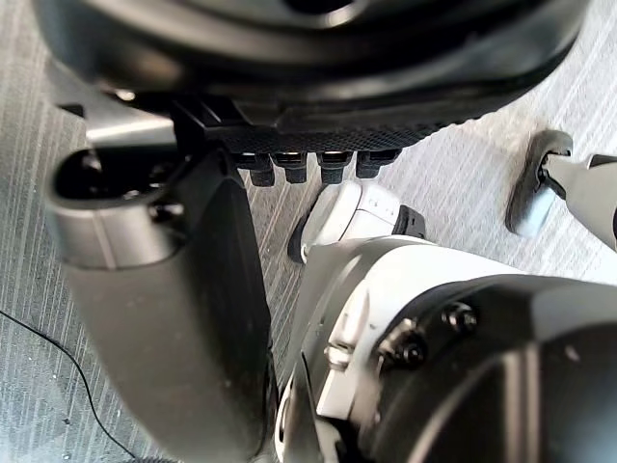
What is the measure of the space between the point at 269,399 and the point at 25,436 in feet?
3.77

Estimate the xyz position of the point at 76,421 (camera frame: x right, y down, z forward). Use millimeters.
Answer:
(-611, 476, 729)

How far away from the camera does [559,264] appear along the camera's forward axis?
0.57 m

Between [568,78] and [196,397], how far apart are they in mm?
718

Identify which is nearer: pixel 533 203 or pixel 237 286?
pixel 237 286

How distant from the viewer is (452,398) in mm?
56

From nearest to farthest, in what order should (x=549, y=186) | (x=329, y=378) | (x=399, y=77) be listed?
1. (x=399, y=77)
2. (x=329, y=378)
3. (x=549, y=186)

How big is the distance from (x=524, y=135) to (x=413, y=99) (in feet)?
2.04

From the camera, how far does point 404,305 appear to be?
0.09 metres

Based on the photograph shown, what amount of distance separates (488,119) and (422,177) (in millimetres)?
151

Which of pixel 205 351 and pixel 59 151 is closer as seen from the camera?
pixel 205 351

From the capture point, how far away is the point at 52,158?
596 mm

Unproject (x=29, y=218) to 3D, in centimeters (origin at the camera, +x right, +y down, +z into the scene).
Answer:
(-62.7, -3.6, 62.8)

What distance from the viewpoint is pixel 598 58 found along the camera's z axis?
0.49m

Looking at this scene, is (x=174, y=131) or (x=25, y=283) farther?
(x=25, y=283)

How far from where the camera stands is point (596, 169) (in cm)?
39.4

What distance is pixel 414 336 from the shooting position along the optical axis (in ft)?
0.24

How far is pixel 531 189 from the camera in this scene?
0.52m

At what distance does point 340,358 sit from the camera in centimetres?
8.9

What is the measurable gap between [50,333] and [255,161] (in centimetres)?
88.0

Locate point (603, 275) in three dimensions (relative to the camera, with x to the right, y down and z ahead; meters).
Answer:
(0.571, 0.080, 0.572)

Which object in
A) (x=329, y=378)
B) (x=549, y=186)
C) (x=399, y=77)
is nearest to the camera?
(x=399, y=77)

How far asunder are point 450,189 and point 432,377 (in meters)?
0.56
